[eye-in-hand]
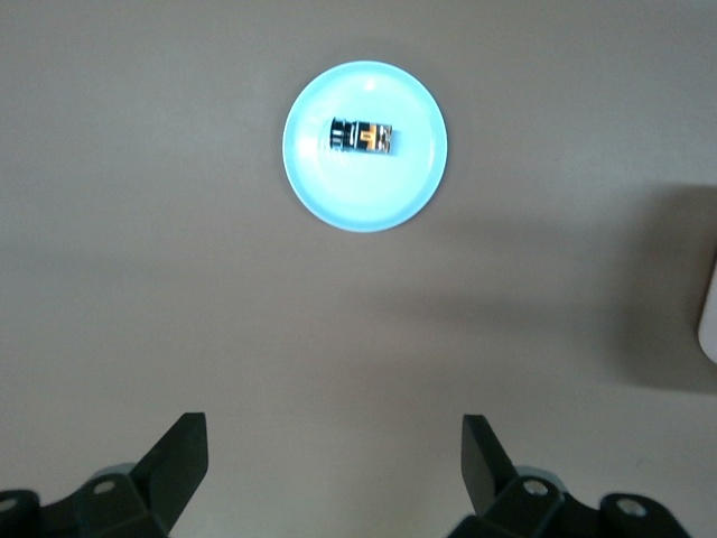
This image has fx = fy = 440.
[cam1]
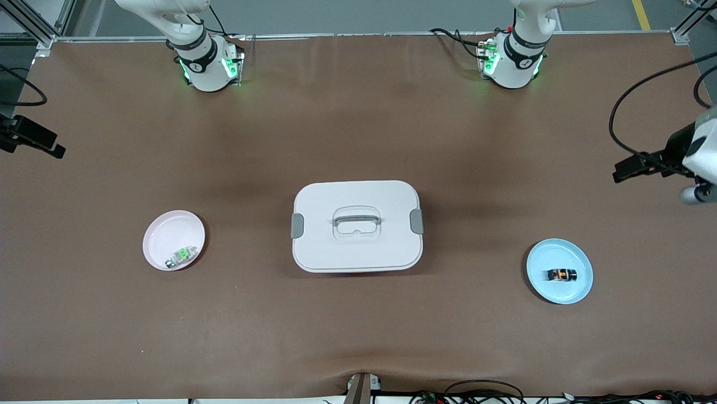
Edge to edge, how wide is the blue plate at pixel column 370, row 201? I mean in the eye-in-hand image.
18.6 centimeters.

